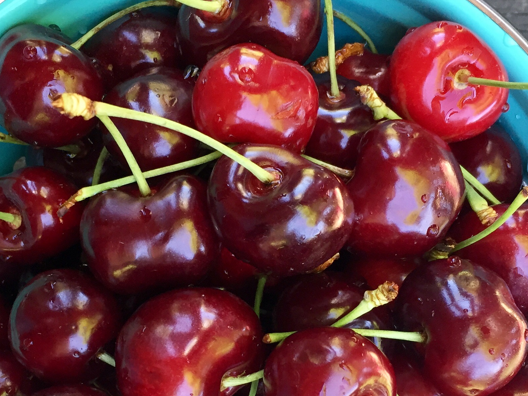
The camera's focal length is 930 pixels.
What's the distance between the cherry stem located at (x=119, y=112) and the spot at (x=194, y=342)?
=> 41 millimeters
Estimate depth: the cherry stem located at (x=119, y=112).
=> 159 millimeters
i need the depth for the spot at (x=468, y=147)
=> 185 millimeters
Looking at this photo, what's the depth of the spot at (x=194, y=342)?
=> 159 millimeters
